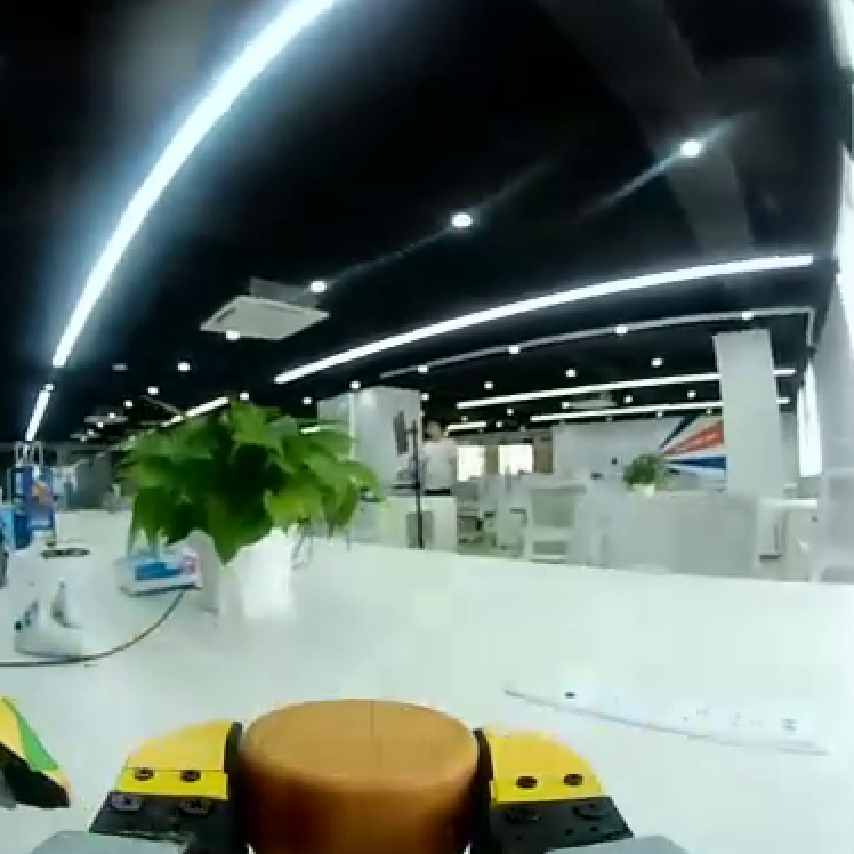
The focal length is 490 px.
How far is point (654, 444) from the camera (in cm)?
439.9
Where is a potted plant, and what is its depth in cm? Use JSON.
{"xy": [647, 469], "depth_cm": 307.1}
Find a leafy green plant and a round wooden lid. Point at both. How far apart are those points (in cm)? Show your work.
Leafy green plant: pixel (236, 471), depth ≈ 59.9 cm
Round wooden lid: pixel (352, 784), depth ≈ 7.4 cm
Gap in the image plane ≈ 17.7 cm
Depth gap = 59.9 − 7.4 = 52.5 cm
Straight-line distance = √(gap in the image plane² + depth gap²) = √(17.7² + 52.5²) = 55.4 cm
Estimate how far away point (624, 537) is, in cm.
95.1
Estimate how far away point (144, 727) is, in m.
0.331
